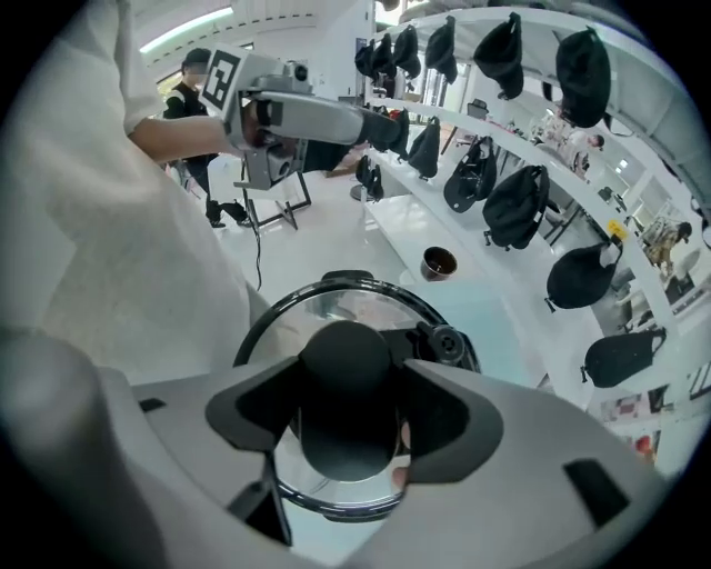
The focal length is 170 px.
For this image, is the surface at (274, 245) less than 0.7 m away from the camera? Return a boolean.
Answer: False
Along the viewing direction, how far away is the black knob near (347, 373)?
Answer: Around 0.10 m
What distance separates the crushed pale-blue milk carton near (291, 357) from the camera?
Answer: I don't see a crushed pale-blue milk carton.
